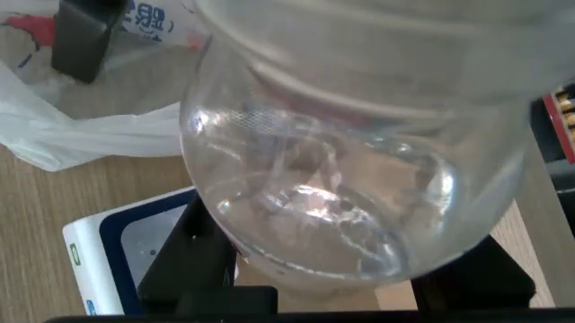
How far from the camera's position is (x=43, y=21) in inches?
9.93

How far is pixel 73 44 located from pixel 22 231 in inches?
6.10

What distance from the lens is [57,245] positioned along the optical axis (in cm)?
23.6

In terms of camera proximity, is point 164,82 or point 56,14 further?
point 164,82

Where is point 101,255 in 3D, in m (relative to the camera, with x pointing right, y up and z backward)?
(-0.137, -0.070, -0.215)

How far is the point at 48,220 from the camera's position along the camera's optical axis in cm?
23.7

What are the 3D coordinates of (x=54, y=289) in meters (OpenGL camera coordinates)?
(-0.184, -0.102, -0.230)

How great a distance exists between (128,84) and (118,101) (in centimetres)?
2.3

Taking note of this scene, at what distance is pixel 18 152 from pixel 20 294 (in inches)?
4.21

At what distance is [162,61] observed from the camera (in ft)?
1.10

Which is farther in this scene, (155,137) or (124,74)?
(124,74)

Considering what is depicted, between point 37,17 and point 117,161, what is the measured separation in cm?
13.5

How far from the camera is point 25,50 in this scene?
0.26m

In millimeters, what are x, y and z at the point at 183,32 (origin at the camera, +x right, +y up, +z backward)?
(-123, 152, -349)

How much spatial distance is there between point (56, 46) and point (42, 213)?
138mm

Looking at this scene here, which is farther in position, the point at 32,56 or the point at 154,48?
the point at 154,48

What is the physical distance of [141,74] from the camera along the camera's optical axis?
1.039ft

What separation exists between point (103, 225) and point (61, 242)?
0.176 feet

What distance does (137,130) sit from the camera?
0.23 m

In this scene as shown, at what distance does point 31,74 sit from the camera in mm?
258

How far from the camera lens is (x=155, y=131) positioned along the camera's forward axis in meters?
0.24
